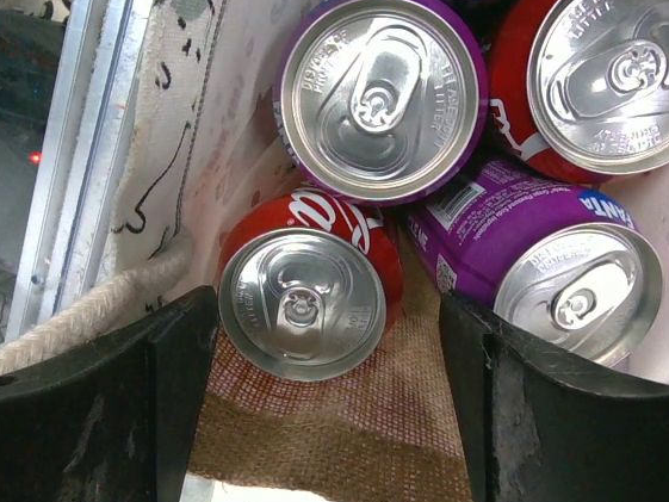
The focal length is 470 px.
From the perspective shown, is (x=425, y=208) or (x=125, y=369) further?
(x=425, y=208)

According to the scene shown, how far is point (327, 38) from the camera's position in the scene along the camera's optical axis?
4.92 inches

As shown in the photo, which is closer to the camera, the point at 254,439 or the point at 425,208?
the point at 254,439

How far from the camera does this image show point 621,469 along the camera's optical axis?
2.34 inches

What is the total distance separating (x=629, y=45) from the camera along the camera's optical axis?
0.376ft

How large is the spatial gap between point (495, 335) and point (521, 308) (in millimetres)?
29

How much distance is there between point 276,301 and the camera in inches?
5.27

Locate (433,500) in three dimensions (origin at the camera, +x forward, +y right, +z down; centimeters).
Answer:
(12.8, 2.7, 6.8)

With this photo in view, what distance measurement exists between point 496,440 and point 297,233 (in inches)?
2.73

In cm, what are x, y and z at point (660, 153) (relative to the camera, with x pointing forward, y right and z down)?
(12.3, 8.9, -2.7)

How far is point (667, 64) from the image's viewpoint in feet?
0.379

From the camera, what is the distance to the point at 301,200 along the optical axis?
13.4 cm

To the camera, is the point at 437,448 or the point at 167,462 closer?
the point at 167,462

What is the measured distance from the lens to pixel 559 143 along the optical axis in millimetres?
124

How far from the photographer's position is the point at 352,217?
0.137 meters

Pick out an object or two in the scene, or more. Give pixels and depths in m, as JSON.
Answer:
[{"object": "red cola can", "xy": [305, 291], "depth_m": 0.132}]

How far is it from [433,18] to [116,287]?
102mm

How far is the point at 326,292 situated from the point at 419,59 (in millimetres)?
68
